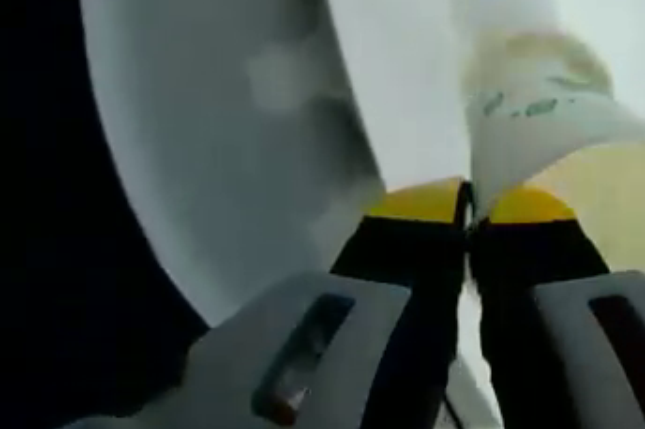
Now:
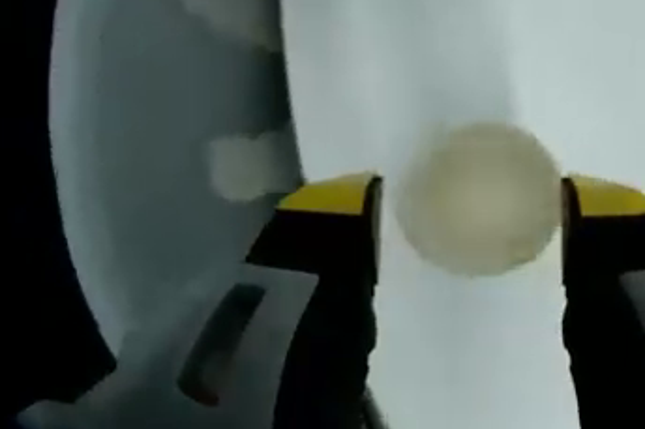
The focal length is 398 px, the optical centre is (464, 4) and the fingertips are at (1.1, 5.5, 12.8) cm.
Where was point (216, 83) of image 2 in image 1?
[253, 3]
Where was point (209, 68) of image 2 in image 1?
out of view
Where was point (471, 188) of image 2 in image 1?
[527, 95]
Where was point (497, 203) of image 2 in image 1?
[552, 108]
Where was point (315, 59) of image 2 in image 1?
out of view
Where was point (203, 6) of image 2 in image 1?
out of view
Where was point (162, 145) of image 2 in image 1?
[206, 75]
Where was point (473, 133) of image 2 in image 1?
[521, 43]
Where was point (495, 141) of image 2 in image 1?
[544, 50]
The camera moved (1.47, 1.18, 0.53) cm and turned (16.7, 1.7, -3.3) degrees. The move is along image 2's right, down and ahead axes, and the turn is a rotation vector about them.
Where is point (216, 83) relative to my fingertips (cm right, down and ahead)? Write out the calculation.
Match in image 1: (253, 3)
Lens distortion: too large to triangulate
Depth ≈ 25.5 cm
Right of the camera ≈ -18.8 cm
Down from the camera ≈ 6.0 cm
Offset = (right, down, depth) - fingertips = (-18.8, 6.0, 25.5) - (1.1, 5.5, 12.8) = (-19.9, 0.5, 12.7) cm
Between the fingers? no
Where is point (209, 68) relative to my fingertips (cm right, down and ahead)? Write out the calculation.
Match in image 1: out of view, so can't triangulate
Depth ≈ 25.2 cm
Right of the camera ≈ -19.3 cm
Down from the camera ≈ 4.9 cm
Offset = (right, down, depth) - fingertips = (-19.3, 4.9, 25.2) - (1.1, 5.5, 12.8) = (-20.4, -0.6, 12.4) cm
Between the fingers? no
